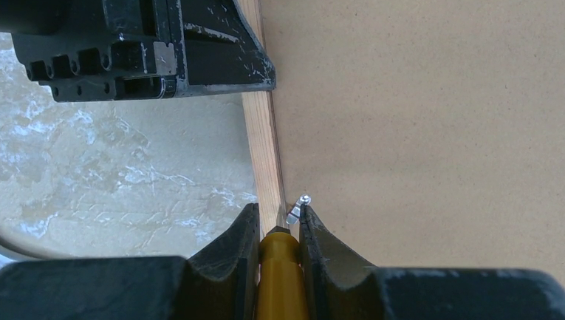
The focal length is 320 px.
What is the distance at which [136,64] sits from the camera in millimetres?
92

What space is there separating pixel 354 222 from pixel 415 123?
0.251ft

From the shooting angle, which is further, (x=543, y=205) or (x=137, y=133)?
(x=543, y=205)

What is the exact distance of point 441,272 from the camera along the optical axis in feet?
0.111

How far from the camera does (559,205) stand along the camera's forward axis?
22.3 centimetres

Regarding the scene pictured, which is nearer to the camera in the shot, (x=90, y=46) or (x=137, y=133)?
(x=90, y=46)

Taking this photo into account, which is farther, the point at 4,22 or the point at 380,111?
the point at 380,111

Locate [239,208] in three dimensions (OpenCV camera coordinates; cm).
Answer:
(-2.9, 3.3, 22.0)

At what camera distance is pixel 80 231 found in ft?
0.718

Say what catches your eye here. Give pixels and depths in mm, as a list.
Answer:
- smooth yellow tool handle (280, 272): 98 mm

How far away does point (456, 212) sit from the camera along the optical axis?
0.220m

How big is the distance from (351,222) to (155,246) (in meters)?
0.138

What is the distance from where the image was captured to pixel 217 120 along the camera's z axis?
0.202m

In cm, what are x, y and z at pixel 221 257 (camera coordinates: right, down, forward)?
(-1.6, 2.6, 8.4)

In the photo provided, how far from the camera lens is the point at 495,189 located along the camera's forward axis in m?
0.217

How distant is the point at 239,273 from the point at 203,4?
110 mm

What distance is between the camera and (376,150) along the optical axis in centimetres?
20.4

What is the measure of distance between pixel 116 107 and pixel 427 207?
8.37 inches
